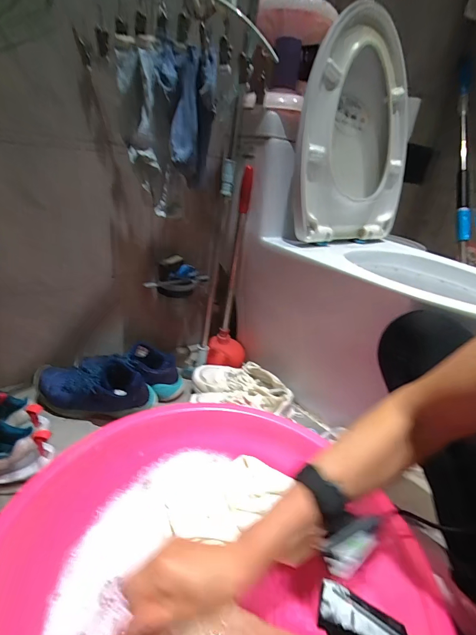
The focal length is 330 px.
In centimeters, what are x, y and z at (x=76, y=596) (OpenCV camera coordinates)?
(-20.2, 34.9, 40.9)

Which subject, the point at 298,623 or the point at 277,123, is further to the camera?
the point at 277,123

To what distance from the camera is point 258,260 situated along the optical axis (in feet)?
2.912

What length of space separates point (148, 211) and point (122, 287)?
0.725 ft

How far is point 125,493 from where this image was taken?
0.512 meters

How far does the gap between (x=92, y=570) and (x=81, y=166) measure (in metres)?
0.711

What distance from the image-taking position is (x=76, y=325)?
0.812 metres

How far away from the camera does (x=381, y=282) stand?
597mm

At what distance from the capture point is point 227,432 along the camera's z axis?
58.4 centimetres

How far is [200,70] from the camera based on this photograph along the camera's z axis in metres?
0.566

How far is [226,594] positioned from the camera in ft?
0.989

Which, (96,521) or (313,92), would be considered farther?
(313,92)

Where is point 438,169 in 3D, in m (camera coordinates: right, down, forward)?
(0.857, -0.630, 1.395)

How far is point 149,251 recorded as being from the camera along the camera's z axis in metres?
0.854

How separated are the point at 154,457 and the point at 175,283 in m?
0.420

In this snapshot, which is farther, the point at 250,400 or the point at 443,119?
the point at 443,119

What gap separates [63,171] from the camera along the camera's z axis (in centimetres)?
68.2

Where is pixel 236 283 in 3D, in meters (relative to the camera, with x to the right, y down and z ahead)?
(-0.004, -0.098, 0.929)

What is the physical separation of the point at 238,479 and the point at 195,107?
0.638m

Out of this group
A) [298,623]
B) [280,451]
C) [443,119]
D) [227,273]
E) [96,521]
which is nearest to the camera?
[298,623]

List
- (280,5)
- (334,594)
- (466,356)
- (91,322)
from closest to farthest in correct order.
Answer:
(334,594), (466,356), (280,5), (91,322)

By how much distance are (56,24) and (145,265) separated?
0.485 m

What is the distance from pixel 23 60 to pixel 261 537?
819 millimetres
